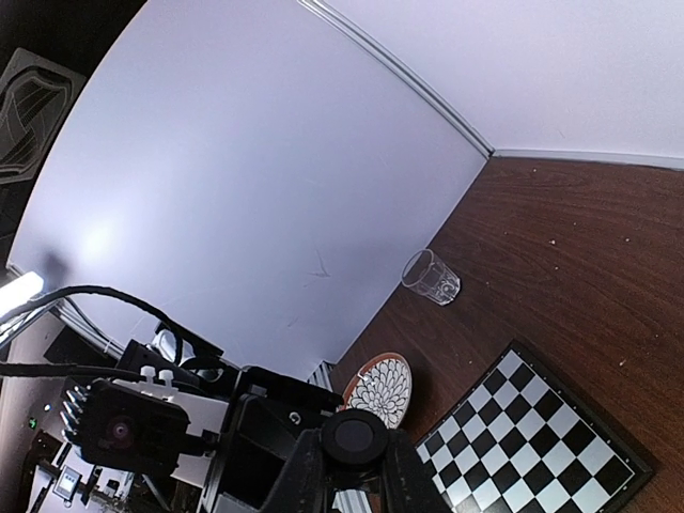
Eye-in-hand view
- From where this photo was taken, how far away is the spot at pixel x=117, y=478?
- 2.630 meters
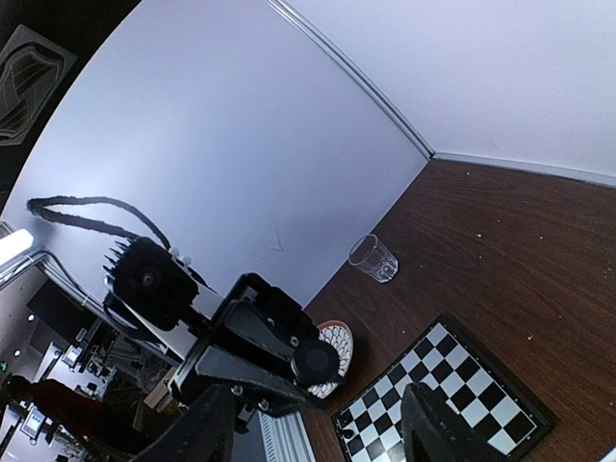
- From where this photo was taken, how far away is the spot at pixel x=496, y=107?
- 0.545 meters
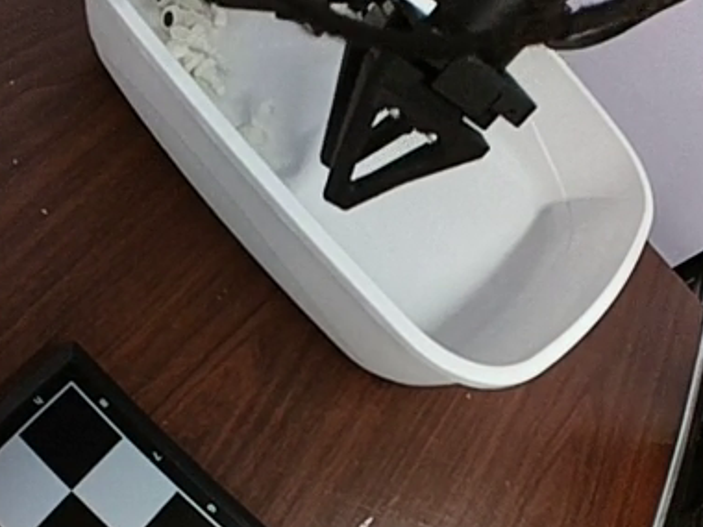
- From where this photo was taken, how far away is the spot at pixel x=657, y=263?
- 0.506 meters
